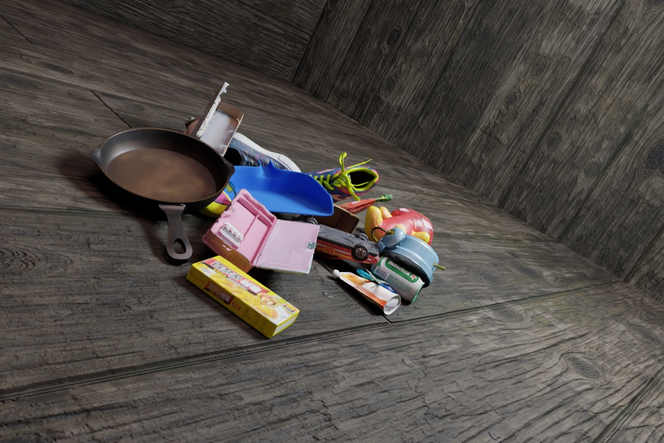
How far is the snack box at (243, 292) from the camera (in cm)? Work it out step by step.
Edge pixels: (194, 263), (287, 327)
True size ~ 16.0 cm
Size in the image = sqrt((287 - 194)**2 + (327 - 263)**2) = 113 px
Focal length ~ 560 px
Depth = focal length * true size / size in the image = 560 * 16.0 / 113 = 79.3 cm
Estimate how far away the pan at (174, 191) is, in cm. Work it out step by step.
Edge pixels: (104, 140), (191, 255)
True size ~ 24.2 cm
Size in the image = sqrt((191 - 104)**2 + (255 - 140)**2) = 144 px
Depth = focal length * true size / size in the image = 560 * 24.2 / 144 = 94.1 cm
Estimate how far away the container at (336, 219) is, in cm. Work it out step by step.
Edge pixels: (312, 216), (354, 230)
True size ~ 9.7 cm
Size in the image = sqrt((354 - 312)**2 + (230 - 216)**2) = 44 px
Depth = focal length * true size / size in the image = 560 * 9.7 / 44 = 123.5 cm
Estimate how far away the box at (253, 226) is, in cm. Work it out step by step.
Edge pixels: (213, 223), (310, 270)
True size ~ 18.3 cm
Size in the image = sqrt((310 - 213)**2 + (270 - 223)**2) = 108 px
Depth = focal length * true size / size in the image = 560 * 18.3 / 108 = 94.9 cm
